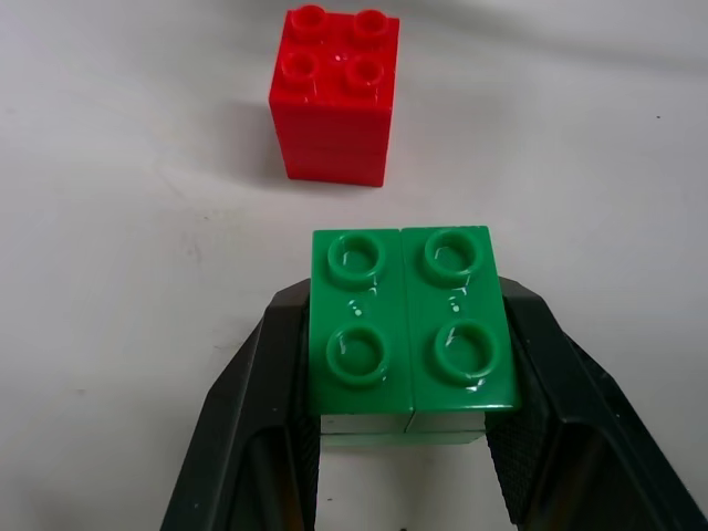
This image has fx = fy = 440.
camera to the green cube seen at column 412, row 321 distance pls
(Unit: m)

0.074

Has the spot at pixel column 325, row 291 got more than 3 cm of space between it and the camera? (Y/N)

Y.

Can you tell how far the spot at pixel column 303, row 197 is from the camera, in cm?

13.8

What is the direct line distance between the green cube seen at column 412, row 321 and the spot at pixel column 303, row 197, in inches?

3.0

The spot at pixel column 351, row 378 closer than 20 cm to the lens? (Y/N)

Y.

